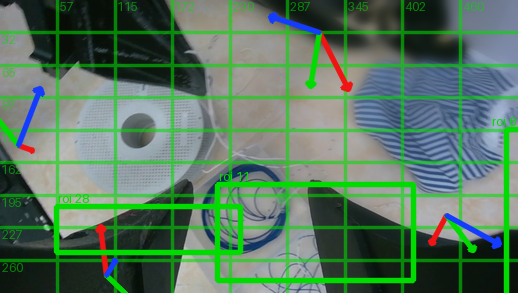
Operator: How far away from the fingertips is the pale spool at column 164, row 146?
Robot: ~274 millimeters
